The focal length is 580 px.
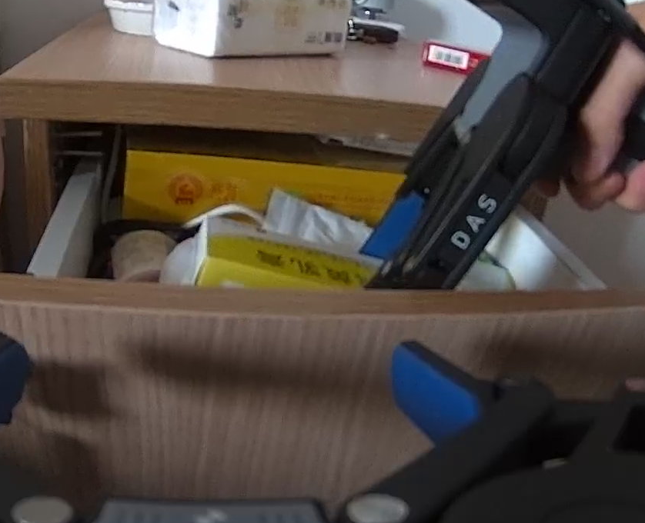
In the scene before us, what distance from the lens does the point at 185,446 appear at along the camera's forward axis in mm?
192

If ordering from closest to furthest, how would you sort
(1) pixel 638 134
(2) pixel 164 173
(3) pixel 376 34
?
(1) pixel 638 134 < (2) pixel 164 173 < (3) pixel 376 34

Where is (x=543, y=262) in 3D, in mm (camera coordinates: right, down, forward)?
(149, 3, 363)

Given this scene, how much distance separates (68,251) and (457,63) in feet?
1.222

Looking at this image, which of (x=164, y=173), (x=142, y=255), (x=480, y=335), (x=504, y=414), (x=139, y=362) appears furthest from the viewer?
(x=164, y=173)

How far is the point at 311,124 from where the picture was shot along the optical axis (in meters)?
0.327

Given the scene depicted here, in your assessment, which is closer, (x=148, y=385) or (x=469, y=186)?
(x=148, y=385)

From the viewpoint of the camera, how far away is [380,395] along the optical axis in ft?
0.650

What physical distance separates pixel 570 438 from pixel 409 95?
11.67 inches

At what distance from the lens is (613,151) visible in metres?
0.209

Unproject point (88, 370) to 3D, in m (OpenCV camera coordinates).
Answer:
(-0.073, 0.036, 0.168)

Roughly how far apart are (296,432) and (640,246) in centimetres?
66.6

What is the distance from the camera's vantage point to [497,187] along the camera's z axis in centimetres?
19.5

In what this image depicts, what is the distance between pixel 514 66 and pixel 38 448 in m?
0.235

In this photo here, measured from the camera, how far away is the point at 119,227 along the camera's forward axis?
0.355 m

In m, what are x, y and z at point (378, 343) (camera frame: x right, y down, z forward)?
(0.019, 0.027, 0.185)

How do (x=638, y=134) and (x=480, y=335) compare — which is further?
(x=638, y=134)

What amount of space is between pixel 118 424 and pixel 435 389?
0.114 m

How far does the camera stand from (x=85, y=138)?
0.358 metres

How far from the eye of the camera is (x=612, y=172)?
226 mm

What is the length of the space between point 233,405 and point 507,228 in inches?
11.43

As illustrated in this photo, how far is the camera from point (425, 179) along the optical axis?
0.945 feet

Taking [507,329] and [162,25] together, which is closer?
[507,329]
